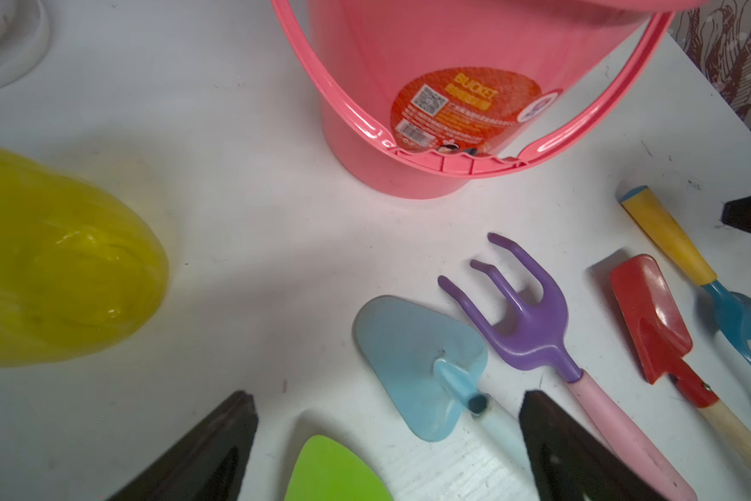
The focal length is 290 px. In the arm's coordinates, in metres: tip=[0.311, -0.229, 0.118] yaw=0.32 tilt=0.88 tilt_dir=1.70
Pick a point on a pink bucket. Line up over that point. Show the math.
Pink bucket: at (435, 71)
Spot straight below the gripper: (353, 384)
Offset right in the image ≈ 0.016 m
Offset up in the image ≈ 0.122 m
Image right, in the arm's axes = (cos(yaw), sin(yaw)) = (cos(0.32), sin(0.32)) = (0.949, 0.315)
Image up, in the arm's axes = (-sin(yaw), cos(yaw)) = (-0.315, 0.949)
Move = offset right · image right + offset up · image up = 0.016 · (0.949, 0.315) + 0.122 · (-0.315, 0.949) = (-0.023, 0.121) m
New position = tip + move = (0.311, -0.229) + (-0.023, 0.121) = (0.288, -0.108) m
Distance to move = √((-0.023)² + 0.121²) = 0.123 m
Already lined up (within 0.02 m)? 0.123 ≥ 0.02, so no
